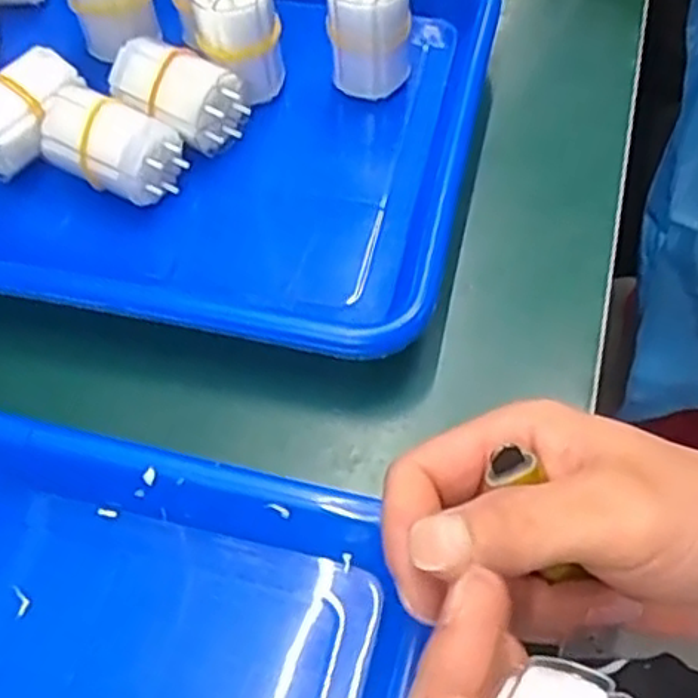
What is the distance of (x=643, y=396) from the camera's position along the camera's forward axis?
0.796 metres

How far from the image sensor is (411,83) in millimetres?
451

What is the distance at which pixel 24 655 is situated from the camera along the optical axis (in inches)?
12.12

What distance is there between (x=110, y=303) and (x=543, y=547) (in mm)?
209

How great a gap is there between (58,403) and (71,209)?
3.94 inches

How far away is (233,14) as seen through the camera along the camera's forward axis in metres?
0.403

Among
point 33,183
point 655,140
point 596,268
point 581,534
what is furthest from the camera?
point 655,140

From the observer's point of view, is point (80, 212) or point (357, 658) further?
point (80, 212)

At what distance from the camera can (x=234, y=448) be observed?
1.202 ft

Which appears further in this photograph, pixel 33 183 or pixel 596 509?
pixel 33 183

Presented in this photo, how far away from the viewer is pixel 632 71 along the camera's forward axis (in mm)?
461

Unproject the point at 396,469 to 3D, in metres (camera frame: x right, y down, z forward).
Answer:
(0.015, 0.037, 0.265)

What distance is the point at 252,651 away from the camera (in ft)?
1.002

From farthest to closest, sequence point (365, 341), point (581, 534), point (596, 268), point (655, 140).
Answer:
point (655, 140), point (596, 268), point (365, 341), point (581, 534)

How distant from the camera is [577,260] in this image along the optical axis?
38.9cm

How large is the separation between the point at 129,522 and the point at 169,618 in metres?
0.042

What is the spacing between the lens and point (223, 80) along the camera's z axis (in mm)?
409

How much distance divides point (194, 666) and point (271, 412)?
0.363 feet

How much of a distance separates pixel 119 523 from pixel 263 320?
98mm

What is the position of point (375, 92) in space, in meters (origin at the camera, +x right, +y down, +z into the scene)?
(0.014, -0.129, 0.440)

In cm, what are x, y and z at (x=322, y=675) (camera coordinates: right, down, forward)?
(-0.9, 11.6, 30.0)

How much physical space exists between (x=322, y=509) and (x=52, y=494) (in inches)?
4.40

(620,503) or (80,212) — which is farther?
(80,212)
